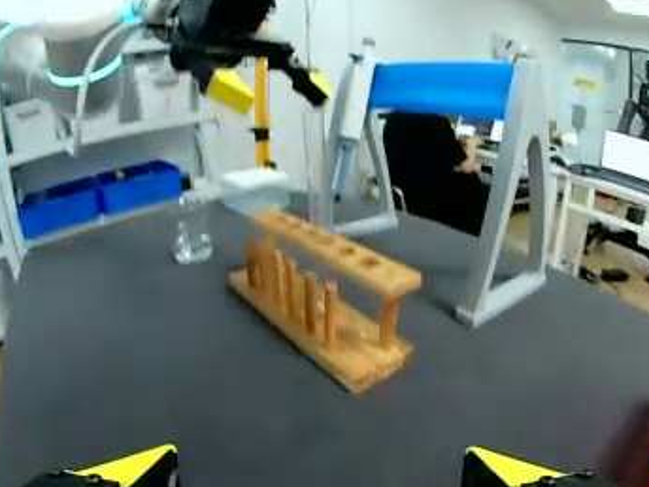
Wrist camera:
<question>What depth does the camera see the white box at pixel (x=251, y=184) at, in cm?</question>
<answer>74.5</answer>
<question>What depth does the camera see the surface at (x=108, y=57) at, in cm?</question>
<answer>39.8</answer>
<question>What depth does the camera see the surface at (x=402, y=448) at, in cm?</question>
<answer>24.0</answer>
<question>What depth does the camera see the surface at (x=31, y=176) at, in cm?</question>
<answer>186.1</answer>
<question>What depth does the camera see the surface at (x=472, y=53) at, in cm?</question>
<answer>363.5</answer>
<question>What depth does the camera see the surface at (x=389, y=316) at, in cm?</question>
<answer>31.1</answer>
